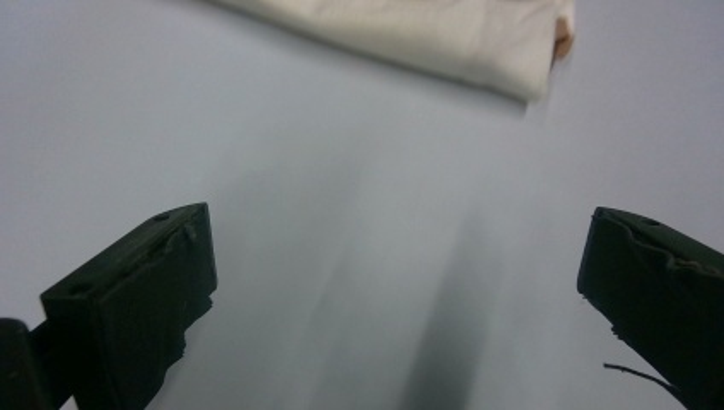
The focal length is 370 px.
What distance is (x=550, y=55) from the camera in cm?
17.4

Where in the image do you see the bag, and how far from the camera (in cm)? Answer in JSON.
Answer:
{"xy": [444, 43], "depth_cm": 18.0}

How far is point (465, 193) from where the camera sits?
15.4 cm

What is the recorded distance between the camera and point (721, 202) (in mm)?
149

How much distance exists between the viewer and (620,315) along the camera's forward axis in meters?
0.078

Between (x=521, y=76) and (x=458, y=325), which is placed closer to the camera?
(x=458, y=325)

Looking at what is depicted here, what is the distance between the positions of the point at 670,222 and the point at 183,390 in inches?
7.60

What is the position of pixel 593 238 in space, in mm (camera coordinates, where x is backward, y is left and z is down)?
(-84, -53, 8)

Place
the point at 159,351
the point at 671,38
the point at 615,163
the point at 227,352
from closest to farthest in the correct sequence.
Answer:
the point at 159,351
the point at 227,352
the point at 615,163
the point at 671,38

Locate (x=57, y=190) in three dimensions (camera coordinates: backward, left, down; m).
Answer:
(-0.156, 0.129, -0.006)

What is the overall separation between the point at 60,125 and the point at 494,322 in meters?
0.206

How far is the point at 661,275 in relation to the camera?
6.8cm

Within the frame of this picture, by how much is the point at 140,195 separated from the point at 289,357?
0.092 metres

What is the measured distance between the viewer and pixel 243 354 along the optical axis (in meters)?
0.128

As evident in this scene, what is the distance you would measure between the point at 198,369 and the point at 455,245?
0.337 ft

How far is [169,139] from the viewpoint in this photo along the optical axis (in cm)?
16.6

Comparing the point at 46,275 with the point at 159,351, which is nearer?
the point at 159,351

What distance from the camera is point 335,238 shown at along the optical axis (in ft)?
0.478
